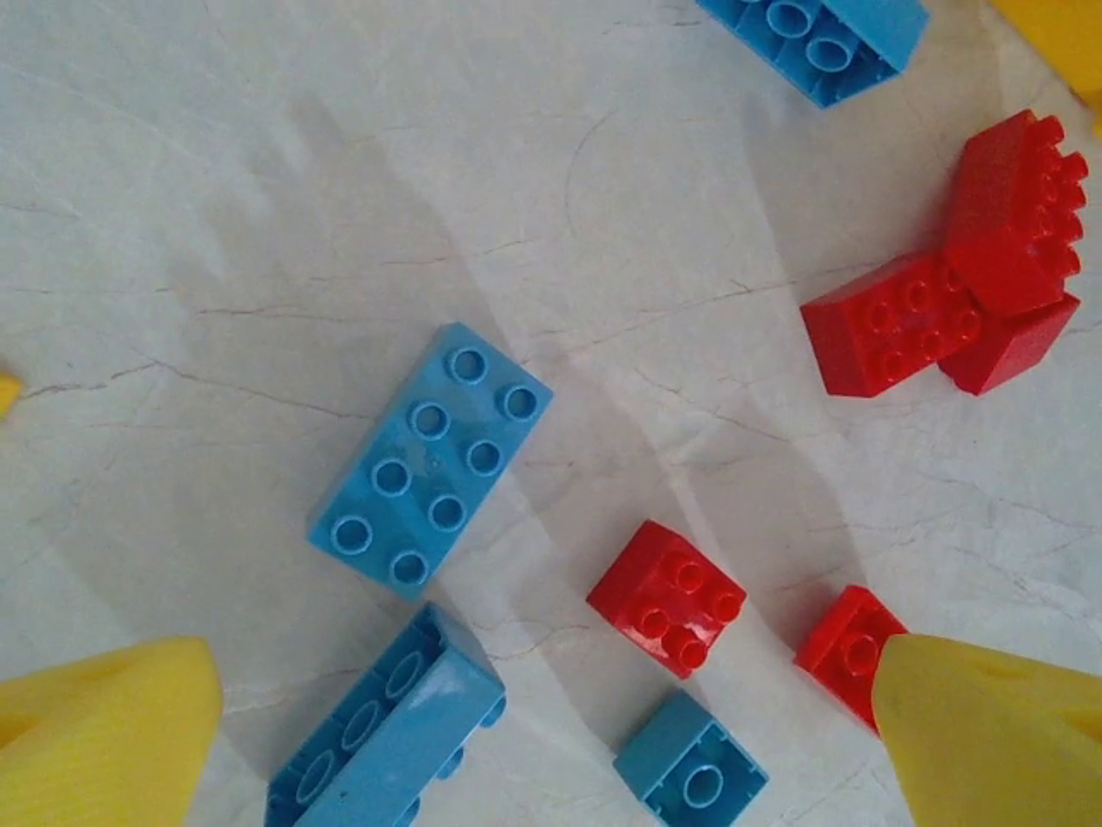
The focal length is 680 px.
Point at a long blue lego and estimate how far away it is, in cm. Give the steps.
Pixel: (431, 457)
Opposite edges: (358, 569), (504, 353)
Size in pixels = √((504 − 358)² + (569 − 353)²) = 261 px
Real size ≈ 6.3 cm
Distance = focal length × real size ÷ size in pixels = 680 × 6.3 ÷ 261 = 16.4 cm
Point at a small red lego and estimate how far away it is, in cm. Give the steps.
Pixel: (667, 596)
Opposite edges: (617, 558), (718, 636)
Size in pixels = √((718 − 617)² + (636 − 558)²) = 128 px
Real size ≈ 3.6 cm
Distance = focal length × real size ÷ size in pixels = 680 × 3.6 ÷ 128 = 19.1 cm
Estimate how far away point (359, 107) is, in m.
0.170
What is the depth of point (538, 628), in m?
0.198
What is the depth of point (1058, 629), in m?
0.270
